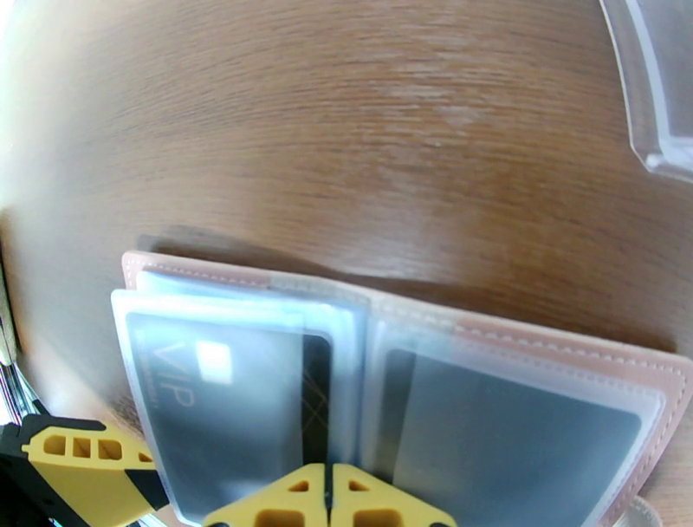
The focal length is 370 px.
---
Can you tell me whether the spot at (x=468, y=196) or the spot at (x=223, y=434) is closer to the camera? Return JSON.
{"answer": "spot at (x=468, y=196)"}
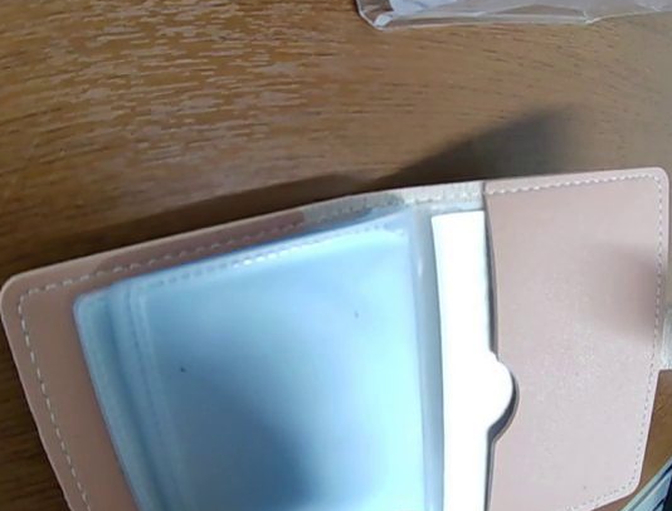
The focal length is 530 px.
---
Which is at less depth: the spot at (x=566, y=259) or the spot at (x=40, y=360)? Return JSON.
{"answer": "spot at (x=40, y=360)"}
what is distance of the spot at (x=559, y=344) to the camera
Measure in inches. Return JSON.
{"answer_in": 4.6}
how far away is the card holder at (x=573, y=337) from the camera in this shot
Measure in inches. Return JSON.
{"answer_in": 4.6}
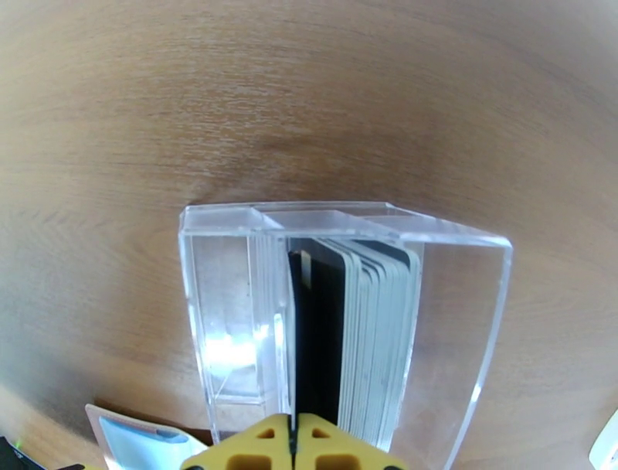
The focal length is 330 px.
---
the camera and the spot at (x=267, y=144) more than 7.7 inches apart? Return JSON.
{"answer": false}
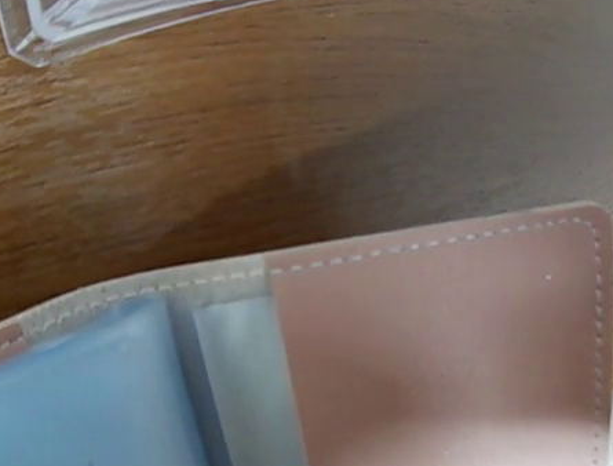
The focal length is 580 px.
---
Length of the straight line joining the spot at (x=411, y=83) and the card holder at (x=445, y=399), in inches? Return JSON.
{"answer_in": 2.4}
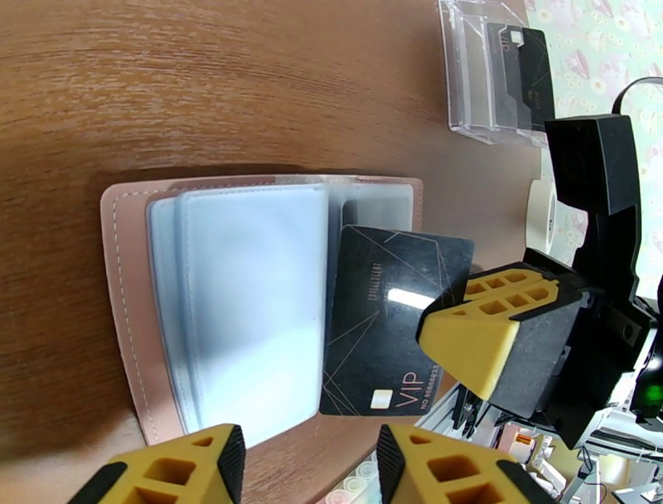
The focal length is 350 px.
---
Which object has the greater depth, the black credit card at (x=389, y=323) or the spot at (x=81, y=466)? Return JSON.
{"answer": "black credit card at (x=389, y=323)"}
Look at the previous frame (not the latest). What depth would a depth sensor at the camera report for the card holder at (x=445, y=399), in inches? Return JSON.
{"answer_in": 3.5}
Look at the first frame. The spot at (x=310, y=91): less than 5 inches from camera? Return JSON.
{"answer": true}
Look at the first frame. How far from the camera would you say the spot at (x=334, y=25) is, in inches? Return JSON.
{"answer_in": 2.4}
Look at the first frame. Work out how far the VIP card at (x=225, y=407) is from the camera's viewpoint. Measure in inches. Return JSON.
{"answer_in": 3.1}
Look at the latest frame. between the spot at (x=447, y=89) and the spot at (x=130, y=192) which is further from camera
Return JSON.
{"answer": "spot at (x=447, y=89)"}
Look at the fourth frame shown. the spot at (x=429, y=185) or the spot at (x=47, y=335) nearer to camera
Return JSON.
{"answer": "spot at (x=47, y=335)"}
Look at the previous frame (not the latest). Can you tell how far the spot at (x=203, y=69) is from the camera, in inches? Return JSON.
{"answer_in": 3.6}
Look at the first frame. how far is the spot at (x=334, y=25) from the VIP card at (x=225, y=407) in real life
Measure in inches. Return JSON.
{"answer_in": 3.5}
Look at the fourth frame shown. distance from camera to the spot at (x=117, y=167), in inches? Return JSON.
{"answer_in": 3.4}
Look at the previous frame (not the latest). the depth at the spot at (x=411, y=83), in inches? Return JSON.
{"answer_in": 4.5}
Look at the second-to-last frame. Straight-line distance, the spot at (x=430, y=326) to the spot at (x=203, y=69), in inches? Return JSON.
{"answer_in": 2.2}
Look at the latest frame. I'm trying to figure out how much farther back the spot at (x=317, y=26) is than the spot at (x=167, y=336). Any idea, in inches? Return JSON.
{"answer_in": 0.9}
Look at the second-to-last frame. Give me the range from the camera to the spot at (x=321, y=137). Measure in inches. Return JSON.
{"answer_in": 4.1}
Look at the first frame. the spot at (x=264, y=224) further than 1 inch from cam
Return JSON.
{"answer": true}
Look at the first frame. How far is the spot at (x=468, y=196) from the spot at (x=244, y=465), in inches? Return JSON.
{"answer_in": 3.3}
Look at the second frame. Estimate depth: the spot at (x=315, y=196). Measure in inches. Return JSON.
{"answer_in": 4.1}
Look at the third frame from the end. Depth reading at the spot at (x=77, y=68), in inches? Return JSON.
{"answer_in": 4.7}
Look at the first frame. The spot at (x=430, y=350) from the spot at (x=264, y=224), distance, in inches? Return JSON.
{"answer_in": 1.8}
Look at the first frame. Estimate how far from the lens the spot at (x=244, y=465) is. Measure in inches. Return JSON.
{"answer_in": 3.4}
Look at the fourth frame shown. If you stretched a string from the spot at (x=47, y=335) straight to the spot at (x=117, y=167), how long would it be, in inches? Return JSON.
{"answer_in": 1.1}
